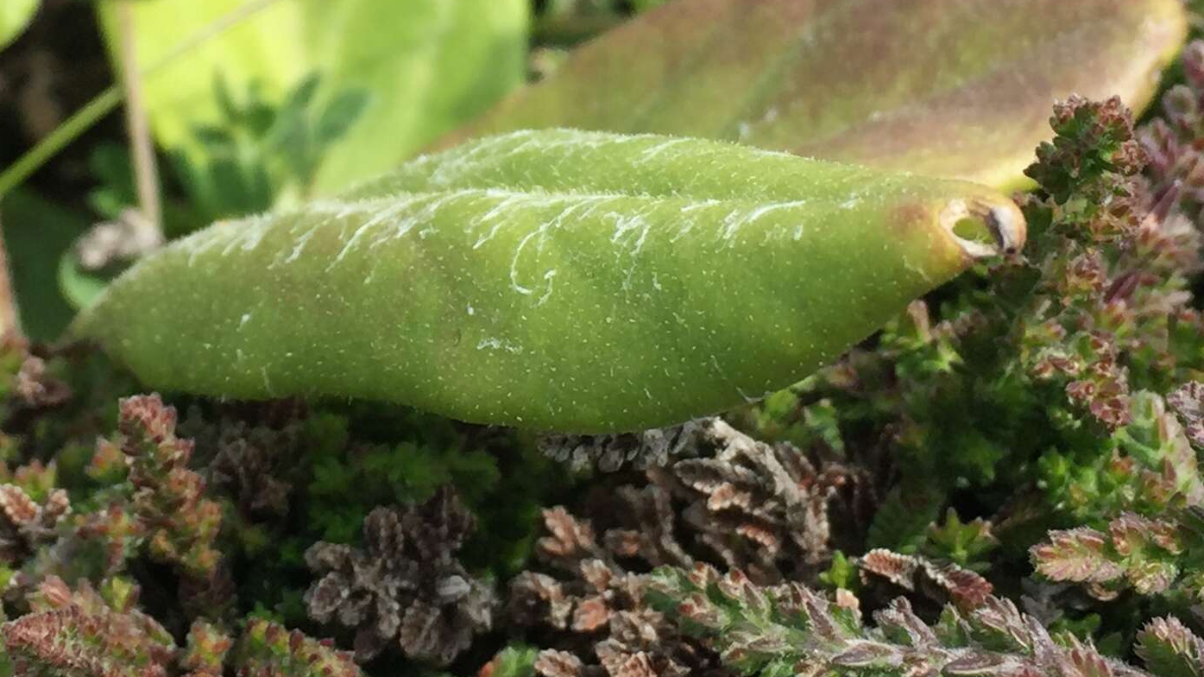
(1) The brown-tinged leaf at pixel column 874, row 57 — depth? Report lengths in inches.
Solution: 4.7 in
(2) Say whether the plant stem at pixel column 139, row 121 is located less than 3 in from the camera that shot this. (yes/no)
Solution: no
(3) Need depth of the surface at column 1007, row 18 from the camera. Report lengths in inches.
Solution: 4.6 in
